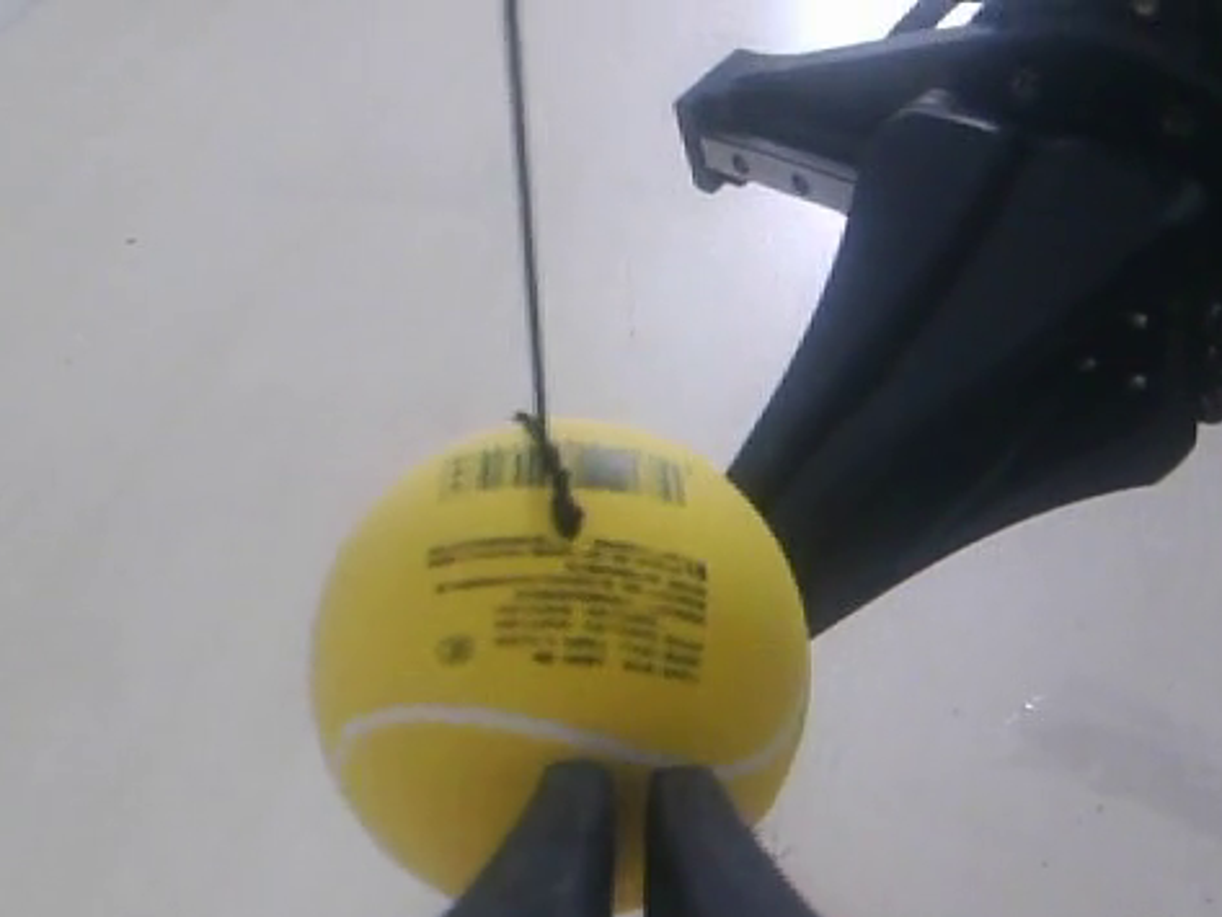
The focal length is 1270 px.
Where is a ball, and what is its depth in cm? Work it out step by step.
Pixel: (561, 649)
Edges: (313, 702), (795, 583)
Size in the image = sqrt((795 - 313)^2 + (702 - 583)^2) = 496 px
Actual size: about 5.3 cm
Depth = focal length * actual size / size in the image = 1270 * 5.3 / 496 = 13.6 cm
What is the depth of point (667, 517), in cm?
13.3
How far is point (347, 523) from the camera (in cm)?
41.4
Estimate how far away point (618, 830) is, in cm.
11.0
